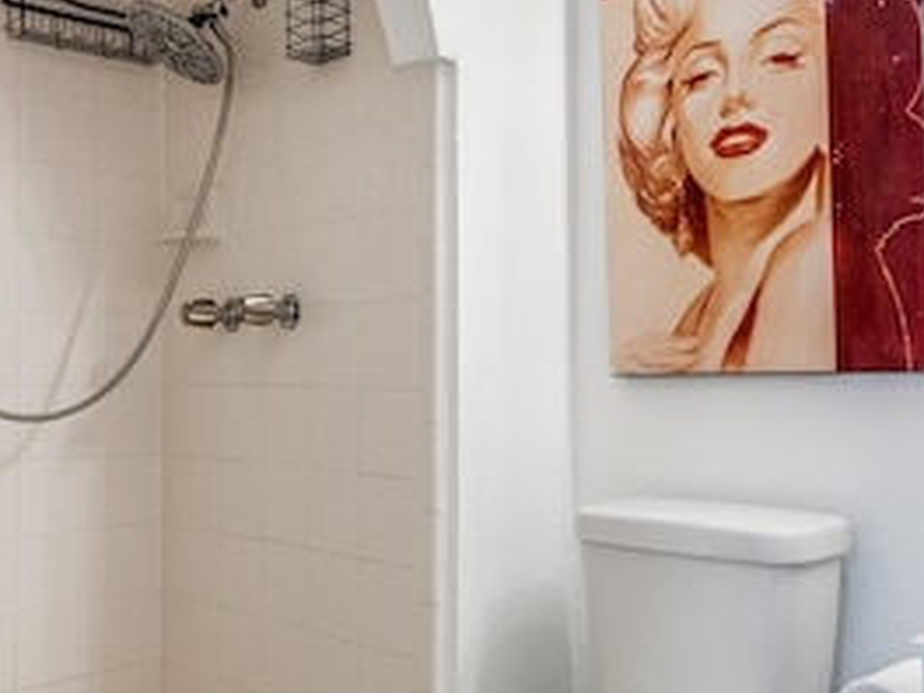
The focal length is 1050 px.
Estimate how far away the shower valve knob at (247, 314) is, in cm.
202.8
